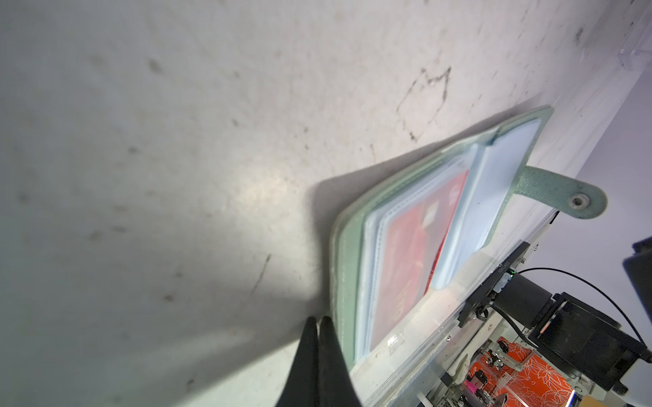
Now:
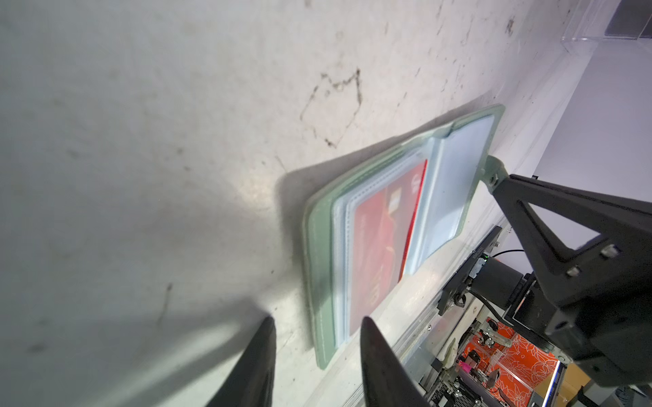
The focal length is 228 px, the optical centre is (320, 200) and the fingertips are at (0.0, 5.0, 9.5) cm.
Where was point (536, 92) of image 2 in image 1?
[587, 105]
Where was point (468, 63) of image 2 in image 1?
[537, 70]
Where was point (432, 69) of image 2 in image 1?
[506, 73]
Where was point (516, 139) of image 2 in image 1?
[559, 153]
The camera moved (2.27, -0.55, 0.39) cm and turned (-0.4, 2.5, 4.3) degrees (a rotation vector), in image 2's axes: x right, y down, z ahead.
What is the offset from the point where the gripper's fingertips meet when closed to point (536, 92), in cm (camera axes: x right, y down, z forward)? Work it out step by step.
Same point in image 1: (587, 105)
Lens distortion: small
Without the rotation = (587, 105) rotated by (0.4, -2.5, -4.3) degrees = (558, 89)
Parallax in x = 558 - 536 = 22 px
Pixels from centre = 558 - 320 = 238 px
Depth = (focal length * move right - pixels from centre * move ahead) / parallax = (228 * 2.27 - 238 * 0.39) / 22 = (517.56 - 92.82) / 22 = 424.74 / 22 = 19.3 cm
Right of the camera ≈ 18.4 cm
Down from the camera ≈ -8.6 cm
Offset = (right, down, depth) - fingertips = (18.4, -8.6, 19.3) - (0.0, 5.0, 9.5) = (18.4, -13.6, 9.8) cm
Between the fingers? no
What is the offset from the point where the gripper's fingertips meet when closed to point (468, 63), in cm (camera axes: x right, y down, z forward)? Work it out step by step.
Same point in image 1: (537, 70)
Lens distortion: small
Without the rotation = (537, 70) rotated by (0.4, -2.5, -4.3) degrees = (510, 58)
Parallax in x = 510 - 468 = 42 px
Pixels from centre = 510 - 320 = 190 px
Depth = (focal length * move right - pixels from centre * move ahead) / parallax = (228 * 2.27 - 190 * 0.39) / 42 = (517.56 - 74.1) / 42 = 443.46 / 42 = 10.6 cm
Right of the camera ≈ 6.9 cm
Down from the camera ≈ -6.0 cm
Offset = (right, down, depth) - fingertips = (6.9, -6.0, 10.6) - (0.0, 5.0, 9.5) = (6.9, -11.0, 1.1) cm
Between the fingers? no
